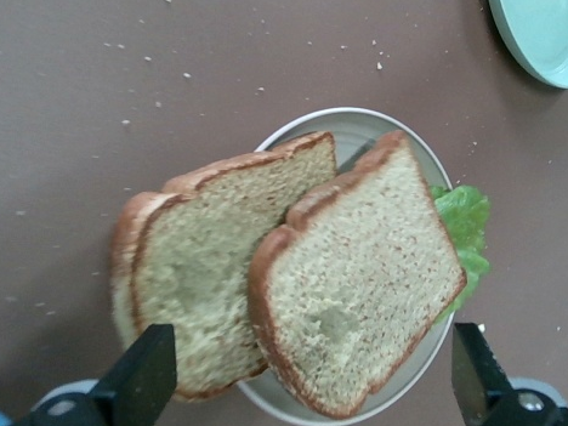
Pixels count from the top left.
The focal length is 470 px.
Q1. What would you say the width of the slice @ column 356, row 277 is? (in inches)
A1. Just about 5.3 in.

Q2. Can you measure the round beige plate @ column 356, row 126 to the slice @ column 356, row 277? (in inches)
A2. It's about 4.2 in.

Q3. What depth does the camera see the slice @ column 356, row 277 at? (in inches)
A3. Around 9.9 in.

